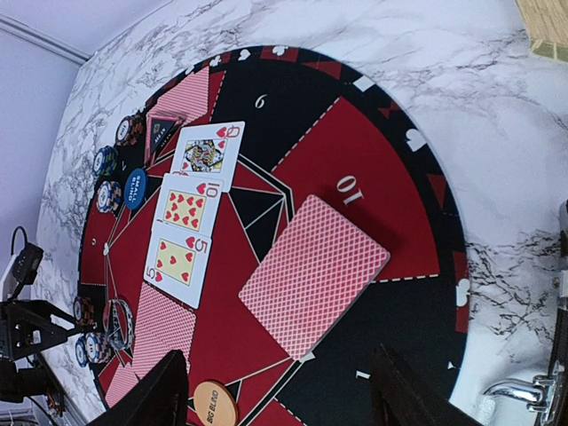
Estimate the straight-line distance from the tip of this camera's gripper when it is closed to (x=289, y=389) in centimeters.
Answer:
12.0

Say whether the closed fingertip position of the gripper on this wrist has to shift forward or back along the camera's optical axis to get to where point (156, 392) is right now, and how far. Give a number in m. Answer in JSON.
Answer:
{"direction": "back", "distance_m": 0.027}

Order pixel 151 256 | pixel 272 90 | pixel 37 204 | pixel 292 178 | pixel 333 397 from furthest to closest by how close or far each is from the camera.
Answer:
pixel 37 204
pixel 151 256
pixel 272 90
pixel 292 178
pixel 333 397

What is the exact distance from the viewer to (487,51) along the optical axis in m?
0.155

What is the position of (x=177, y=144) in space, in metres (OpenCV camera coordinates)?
(-0.102, -0.069, 0.300)

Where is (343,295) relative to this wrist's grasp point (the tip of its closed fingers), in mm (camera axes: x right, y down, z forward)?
(38, -3, 77)

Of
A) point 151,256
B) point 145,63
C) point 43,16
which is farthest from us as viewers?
point 43,16

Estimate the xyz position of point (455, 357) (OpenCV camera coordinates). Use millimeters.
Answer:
(102, 83, 140)

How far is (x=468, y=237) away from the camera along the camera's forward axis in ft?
0.496

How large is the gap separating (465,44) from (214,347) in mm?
299

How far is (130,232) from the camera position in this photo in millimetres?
322

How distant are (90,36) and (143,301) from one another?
0.656m

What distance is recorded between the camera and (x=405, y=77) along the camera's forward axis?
0.612 ft

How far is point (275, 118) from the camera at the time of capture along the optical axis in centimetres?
23.8

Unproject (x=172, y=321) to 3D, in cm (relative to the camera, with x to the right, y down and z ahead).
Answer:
(-9.6, 10.2, 26.0)

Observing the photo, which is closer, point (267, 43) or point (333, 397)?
point (333, 397)

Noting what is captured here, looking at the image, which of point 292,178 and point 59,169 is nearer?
point 292,178

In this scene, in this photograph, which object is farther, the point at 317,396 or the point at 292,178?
the point at 292,178

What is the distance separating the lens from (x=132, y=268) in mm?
310

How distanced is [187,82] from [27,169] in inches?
22.72

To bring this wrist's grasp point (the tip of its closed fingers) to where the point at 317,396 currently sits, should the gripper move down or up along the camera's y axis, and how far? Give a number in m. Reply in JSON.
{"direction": "down", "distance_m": 0.071}

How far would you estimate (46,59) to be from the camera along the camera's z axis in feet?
1.883

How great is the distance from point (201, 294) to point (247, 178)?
4.08 inches

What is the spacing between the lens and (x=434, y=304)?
153 millimetres

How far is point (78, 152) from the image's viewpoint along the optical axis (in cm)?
48.4

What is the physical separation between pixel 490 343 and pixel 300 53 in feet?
0.831

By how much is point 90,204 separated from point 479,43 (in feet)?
1.622
